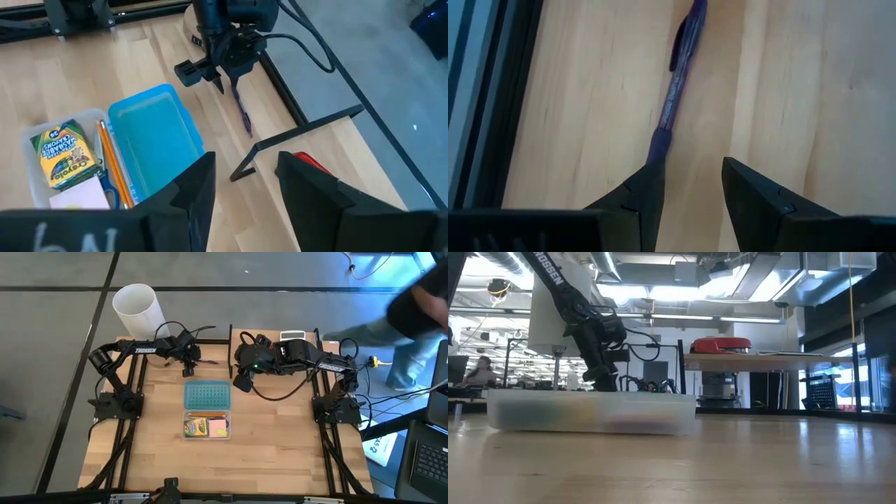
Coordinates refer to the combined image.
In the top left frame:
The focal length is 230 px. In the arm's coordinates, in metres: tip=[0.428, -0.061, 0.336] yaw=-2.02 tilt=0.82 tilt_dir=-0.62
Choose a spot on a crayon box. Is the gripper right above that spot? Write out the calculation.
Crayon box: pixel (67, 154)
Spot straight below the gripper: (193, 216)
Gap right in the picture ≈ -0.215 m
Gap up in the picture ≈ 0.087 m
Picture right, in the arm's axes = (cos(yaw), sin(yaw)) = (cos(-2.02), sin(-2.02)) = (-0.434, -0.901)
Picture up, in the arm's axes = (-sin(yaw), cos(yaw)) = (0.901, -0.434)
Move = gap right × picture right + gap up × picture up = -0.215 × (-0.434, -0.901) + 0.087 × (0.901, -0.434) = (0.172, 0.156) m
New position = tip + move = (0.428, -0.061) + (0.172, 0.156) = (0.600, 0.095) m
Length of the move = √(0.172² + 0.156²) = 0.232 m
Lined up (within 0.02 m)? 0.232 ≥ 0.02, so no
